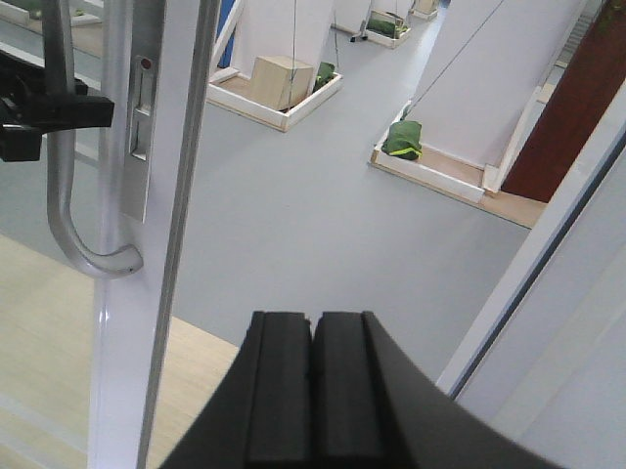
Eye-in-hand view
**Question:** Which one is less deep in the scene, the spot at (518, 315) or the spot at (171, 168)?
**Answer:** The spot at (518, 315).

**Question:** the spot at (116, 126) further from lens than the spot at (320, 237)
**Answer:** No.

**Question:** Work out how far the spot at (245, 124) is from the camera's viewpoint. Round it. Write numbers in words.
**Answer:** Two hundred fifty-seven centimetres.

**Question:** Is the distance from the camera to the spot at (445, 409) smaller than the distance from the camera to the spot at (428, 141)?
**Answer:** Yes.

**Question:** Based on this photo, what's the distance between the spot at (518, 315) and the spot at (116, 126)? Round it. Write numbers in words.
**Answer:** Thirty-three centimetres.

